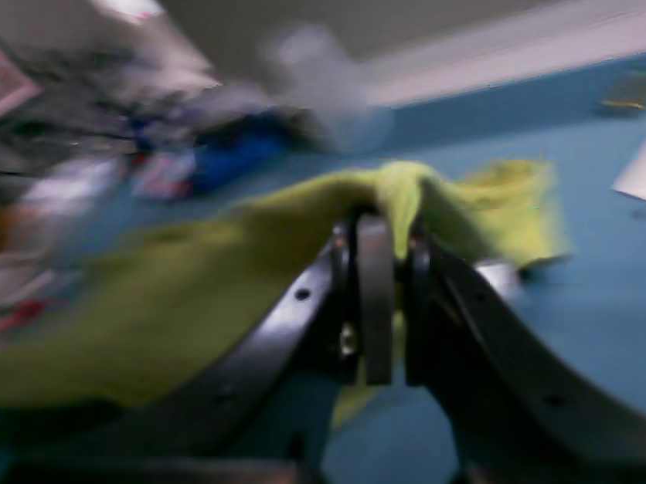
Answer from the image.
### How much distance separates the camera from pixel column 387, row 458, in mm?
292 mm.

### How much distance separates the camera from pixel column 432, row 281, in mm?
89 mm.

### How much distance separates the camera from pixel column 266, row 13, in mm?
601 mm.

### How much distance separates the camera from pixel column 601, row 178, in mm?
302 mm.

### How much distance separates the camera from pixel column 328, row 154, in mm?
507 mm.

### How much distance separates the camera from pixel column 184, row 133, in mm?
676 mm.

